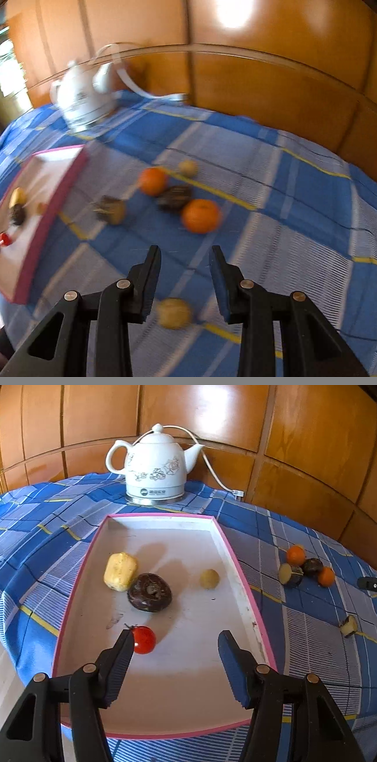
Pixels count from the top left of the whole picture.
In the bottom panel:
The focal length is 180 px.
I'm curious how wide the small yellow ball fruit at (209, 579) is. (in m) Reply in plain English.
Measured across, the small yellow ball fruit at (209, 579) comes to 0.024 m.

Next, the distance between the dark purple fruit at (150, 592) and the red cherry tomato at (143, 639). (in m) Reply in plain English.
The vector from the dark purple fruit at (150, 592) to the red cherry tomato at (143, 639) has a length of 0.050 m.

